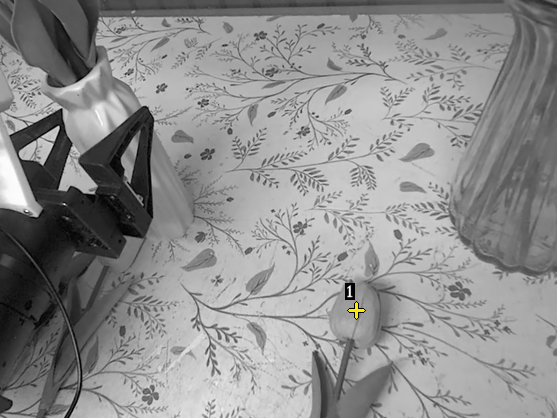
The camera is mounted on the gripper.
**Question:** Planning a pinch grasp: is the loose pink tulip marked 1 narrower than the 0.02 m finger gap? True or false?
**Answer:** false

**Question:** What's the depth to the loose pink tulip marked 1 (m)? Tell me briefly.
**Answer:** About 0.322 m.

